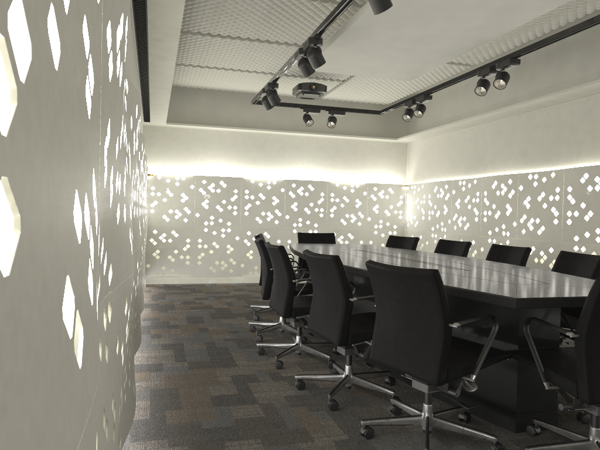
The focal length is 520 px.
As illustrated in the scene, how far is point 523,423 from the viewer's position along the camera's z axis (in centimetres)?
232

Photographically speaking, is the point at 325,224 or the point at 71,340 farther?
the point at 325,224

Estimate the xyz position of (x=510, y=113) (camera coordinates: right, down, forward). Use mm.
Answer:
(2129, -1128, 5251)

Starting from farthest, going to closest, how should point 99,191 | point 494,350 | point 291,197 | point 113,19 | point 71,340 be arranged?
point 291,197
point 494,350
point 113,19
point 99,191
point 71,340

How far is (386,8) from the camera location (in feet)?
7.75

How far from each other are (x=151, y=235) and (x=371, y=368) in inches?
161

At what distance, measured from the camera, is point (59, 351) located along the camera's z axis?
371 mm

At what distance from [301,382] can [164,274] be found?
14.1 ft

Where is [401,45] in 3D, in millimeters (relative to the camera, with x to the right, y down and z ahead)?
(714, -1261, 3649)

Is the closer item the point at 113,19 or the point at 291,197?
the point at 113,19

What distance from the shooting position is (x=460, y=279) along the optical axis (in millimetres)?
2482

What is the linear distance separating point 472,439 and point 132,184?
1780mm

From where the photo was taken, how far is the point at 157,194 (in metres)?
6.66

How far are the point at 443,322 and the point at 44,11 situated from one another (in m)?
1.84

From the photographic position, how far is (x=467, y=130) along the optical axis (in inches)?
242

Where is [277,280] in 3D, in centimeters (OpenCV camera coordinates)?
(-15, 36, 334)

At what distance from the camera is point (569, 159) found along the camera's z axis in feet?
15.2

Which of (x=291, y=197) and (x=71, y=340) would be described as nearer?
(x=71, y=340)

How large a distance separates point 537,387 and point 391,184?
5.21 meters

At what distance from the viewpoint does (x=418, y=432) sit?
2292mm

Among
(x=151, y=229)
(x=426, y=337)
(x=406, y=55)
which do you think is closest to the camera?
(x=426, y=337)

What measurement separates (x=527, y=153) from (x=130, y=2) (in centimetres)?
402

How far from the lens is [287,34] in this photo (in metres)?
4.49
